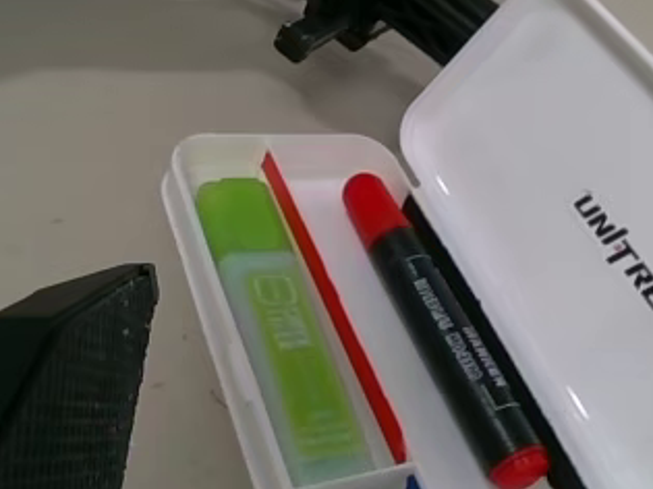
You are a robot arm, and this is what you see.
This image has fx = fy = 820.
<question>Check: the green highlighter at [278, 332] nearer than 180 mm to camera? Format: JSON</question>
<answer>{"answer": false}</answer>
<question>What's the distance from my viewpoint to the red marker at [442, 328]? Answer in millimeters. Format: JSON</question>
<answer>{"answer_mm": 248}</answer>
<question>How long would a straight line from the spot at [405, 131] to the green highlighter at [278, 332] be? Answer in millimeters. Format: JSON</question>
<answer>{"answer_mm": 107}</answer>
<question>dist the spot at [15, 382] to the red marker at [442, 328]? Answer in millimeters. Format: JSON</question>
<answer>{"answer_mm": 190}</answer>
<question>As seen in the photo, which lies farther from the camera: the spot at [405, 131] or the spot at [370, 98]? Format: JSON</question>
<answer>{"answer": "spot at [370, 98]"}</answer>
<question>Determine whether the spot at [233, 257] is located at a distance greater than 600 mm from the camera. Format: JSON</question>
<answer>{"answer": false}</answer>
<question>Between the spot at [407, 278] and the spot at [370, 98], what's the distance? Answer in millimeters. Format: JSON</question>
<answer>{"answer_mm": 129}</answer>
